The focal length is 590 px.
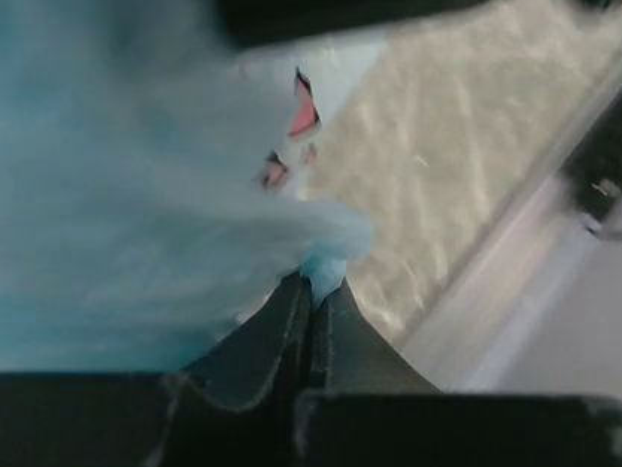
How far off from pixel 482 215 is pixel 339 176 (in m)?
0.119

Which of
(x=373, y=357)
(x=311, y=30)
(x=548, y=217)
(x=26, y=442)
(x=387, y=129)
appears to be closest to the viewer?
(x=26, y=442)

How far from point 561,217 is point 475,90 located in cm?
13.4

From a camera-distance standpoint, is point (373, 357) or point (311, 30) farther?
point (373, 357)

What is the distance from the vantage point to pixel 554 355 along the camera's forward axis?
0.451 metres

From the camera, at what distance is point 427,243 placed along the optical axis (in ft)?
1.182

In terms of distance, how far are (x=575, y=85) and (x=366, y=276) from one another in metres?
0.220

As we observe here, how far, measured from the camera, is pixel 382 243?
1.117 feet

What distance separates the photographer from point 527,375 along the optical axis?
1.436 ft

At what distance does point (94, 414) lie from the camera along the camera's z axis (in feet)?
0.111

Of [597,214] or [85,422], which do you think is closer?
[85,422]

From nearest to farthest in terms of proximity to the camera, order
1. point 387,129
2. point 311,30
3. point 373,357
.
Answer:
point 311,30 → point 373,357 → point 387,129

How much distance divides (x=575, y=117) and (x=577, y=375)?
0.213m

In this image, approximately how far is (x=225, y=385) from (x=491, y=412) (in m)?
0.049

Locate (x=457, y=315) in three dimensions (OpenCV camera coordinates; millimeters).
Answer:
(97, 54, 384)

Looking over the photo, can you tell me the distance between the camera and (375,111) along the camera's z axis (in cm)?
32.0

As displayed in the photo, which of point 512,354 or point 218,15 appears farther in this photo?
point 512,354

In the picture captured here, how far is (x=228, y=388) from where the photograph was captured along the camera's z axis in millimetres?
74

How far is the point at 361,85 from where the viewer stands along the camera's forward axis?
0.314m

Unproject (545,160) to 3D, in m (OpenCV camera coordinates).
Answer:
(0.167, -0.052, 0.406)

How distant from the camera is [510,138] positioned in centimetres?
38.3

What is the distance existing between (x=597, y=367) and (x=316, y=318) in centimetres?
46.4

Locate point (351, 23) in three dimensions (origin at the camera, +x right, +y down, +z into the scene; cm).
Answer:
(0.4, -2.3, 6.3)
